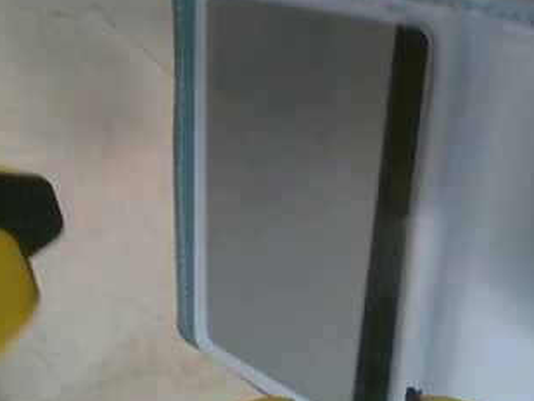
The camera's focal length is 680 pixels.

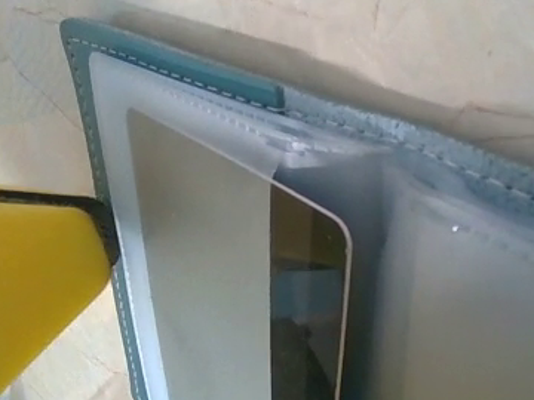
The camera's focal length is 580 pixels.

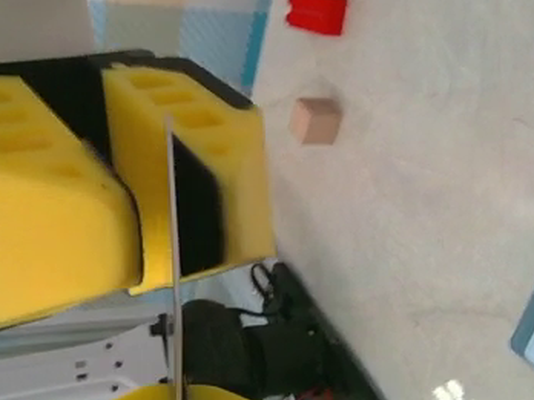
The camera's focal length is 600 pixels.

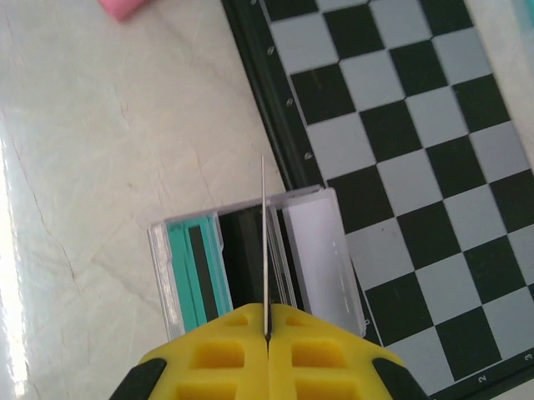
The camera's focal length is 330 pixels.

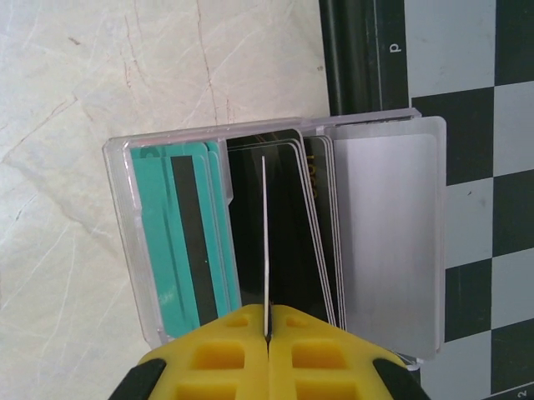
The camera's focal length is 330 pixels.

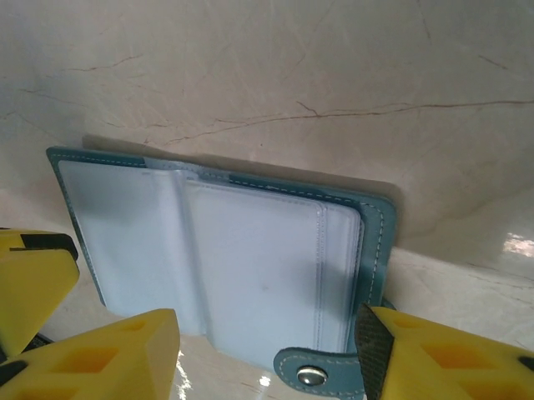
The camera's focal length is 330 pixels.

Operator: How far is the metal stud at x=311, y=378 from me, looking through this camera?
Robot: 10.4 cm
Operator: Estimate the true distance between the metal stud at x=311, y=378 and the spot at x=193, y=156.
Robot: 9.0 cm
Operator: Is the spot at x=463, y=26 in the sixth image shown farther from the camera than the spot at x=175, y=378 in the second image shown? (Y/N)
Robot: N
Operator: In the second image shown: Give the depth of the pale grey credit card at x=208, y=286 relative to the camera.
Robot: 9.9 cm
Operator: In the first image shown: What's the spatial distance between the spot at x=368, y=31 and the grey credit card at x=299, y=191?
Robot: 3.7 cm
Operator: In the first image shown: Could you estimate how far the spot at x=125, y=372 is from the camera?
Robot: 23.8 cm
